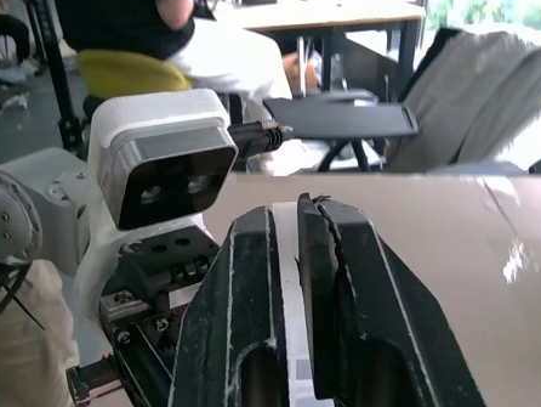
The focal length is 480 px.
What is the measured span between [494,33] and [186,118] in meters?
1.192

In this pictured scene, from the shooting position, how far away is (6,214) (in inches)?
10.03

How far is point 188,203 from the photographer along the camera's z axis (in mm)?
191

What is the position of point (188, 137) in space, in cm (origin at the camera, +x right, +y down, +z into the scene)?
(-2.9, -2.3, 16.4)

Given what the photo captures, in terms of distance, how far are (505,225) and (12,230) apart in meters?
0.513

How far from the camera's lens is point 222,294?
68 millimetres

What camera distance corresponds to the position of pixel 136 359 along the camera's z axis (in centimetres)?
16.1

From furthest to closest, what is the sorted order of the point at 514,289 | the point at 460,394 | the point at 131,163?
the point at 514,289 → the point at 131,163 → the point at 460,394

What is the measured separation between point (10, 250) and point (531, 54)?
3.677 feet

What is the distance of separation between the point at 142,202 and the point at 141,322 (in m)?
0.043

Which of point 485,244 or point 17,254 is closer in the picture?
point 17,254

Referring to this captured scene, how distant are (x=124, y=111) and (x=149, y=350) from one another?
0.083 m

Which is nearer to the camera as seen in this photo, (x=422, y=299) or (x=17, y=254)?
(x=422, y=299)

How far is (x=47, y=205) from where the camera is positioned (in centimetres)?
23.3

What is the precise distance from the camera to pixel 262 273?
2.78 inches

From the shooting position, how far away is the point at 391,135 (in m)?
1.098

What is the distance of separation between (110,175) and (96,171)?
19 millimetres

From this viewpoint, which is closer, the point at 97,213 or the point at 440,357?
the point at 440,357

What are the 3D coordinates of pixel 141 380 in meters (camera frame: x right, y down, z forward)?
(-0.044, 0.059, 0.157)

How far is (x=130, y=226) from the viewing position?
183 millimetres

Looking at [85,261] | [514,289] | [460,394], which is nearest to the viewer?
[460,394]

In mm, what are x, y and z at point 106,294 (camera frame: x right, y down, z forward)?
(-66, 36, 186)

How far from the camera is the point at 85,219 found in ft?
0.736
